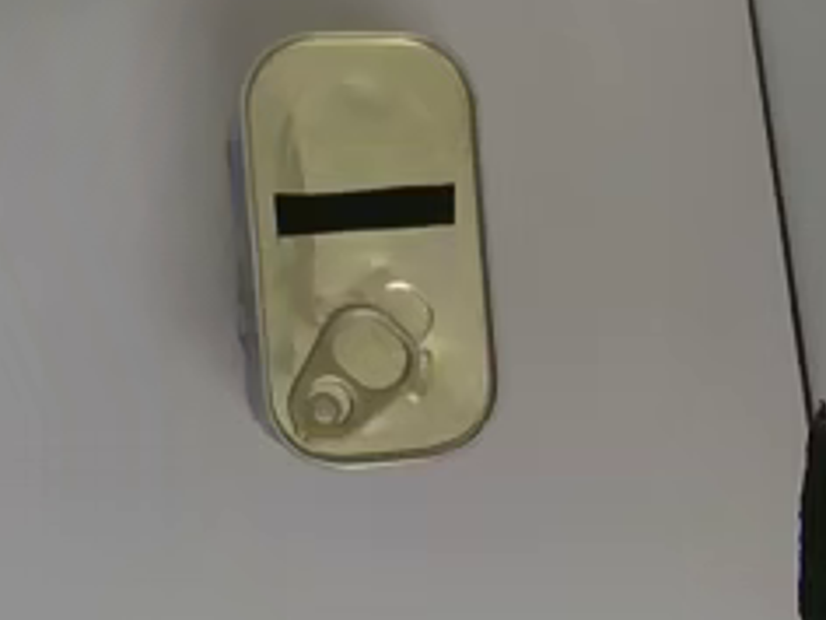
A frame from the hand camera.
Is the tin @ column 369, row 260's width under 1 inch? Nope
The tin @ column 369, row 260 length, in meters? Maybe 0.099 meters.
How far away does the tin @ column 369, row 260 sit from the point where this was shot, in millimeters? Around 322 millimeters.
